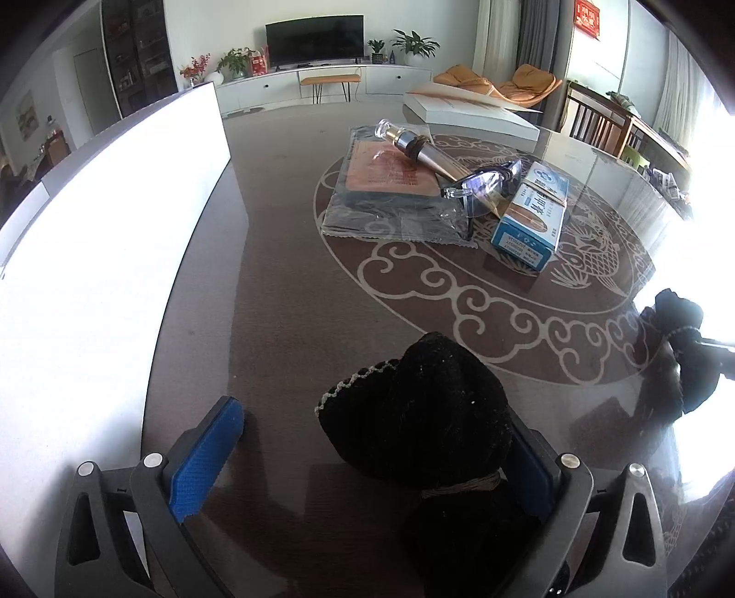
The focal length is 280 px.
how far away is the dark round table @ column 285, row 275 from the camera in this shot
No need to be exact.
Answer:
16 cm
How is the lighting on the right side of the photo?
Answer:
The right side is very bright and overexposed, with glare on the table.
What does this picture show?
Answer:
A gripper with blue pads is over a shiny dark table holding a black cloth item, a plastic-wrapped package and a small blue and white box, with a living room behind.
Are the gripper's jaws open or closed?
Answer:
The gripper's jaws are open.
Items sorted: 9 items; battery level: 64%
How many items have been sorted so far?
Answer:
9 items have been sorted.
